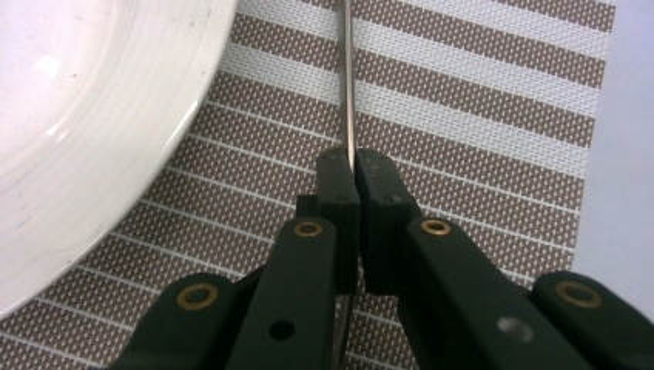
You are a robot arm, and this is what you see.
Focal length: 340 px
Prompt: What's the z-distance of the white plate @ 93,116 from the camera? Reply in plain English.
Response: The white plate @ 93,116 is at a depth of 0.086 m.

Prompt: What's the z-distance of the spot at pixel 148,295 from the camera? Reply in plain English.
Response: The spot at pixel 148,295 is at a depth of 0.105 m.

Prompt: What's the z-distance of the striped placemat @ 477,116 from the camera? Reply in plain English.
Response: The striped placemat @ 477,116 is at a depth of 0.117 m.

Prompt: What's the z-distance of the fork @ 347,85 from the camera? Reply in plain English.
Response: The fork @ 347,85 is at a depth of 0.114 m.

Prompt: What's the z-distance of the spot at pixel 261,253 from the camera? Reply in plain English.
Response: The spot at pixel 261,253 is at a depth of 0.108 m.

Prompt: What's the z-distance of the spot at pixel 121,196 from the camera? Reply in plain English.
Response: The spot at pixel 121,196 is at a depth of 0.074 m.

